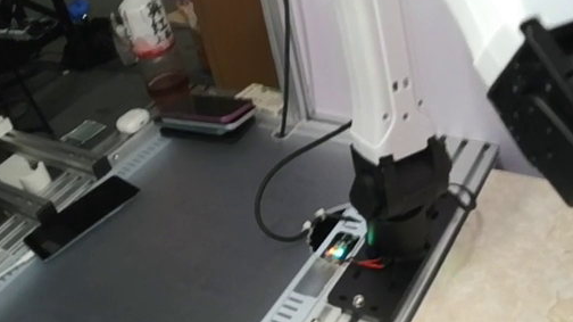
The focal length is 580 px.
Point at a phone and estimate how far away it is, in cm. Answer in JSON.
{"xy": [102, 203], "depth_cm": 77.1}
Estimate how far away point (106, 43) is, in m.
3.475
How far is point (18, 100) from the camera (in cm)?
312.2
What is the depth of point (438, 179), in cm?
51.8
